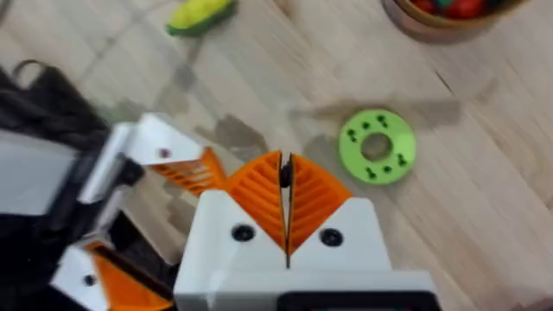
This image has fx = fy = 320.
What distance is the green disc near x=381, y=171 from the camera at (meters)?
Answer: Roughly 0.380m.
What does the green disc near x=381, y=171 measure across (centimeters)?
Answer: Something like 8.9cm.
